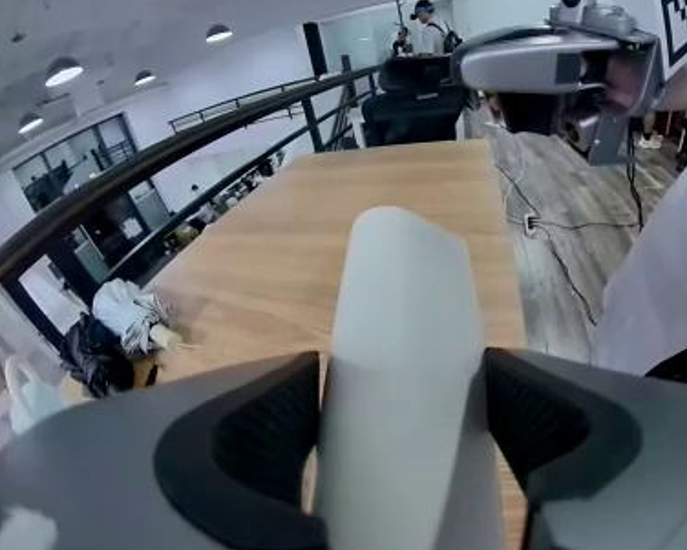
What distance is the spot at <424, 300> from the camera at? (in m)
0.10 meters
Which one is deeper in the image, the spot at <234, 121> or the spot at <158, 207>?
The spot at <158, 207>
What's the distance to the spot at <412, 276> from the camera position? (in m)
0.10 meters
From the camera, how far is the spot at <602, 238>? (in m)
1.21 meters
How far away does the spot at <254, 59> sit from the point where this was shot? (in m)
4.62 meters
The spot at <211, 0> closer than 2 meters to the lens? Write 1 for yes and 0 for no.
0
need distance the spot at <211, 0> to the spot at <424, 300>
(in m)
6.65 meters
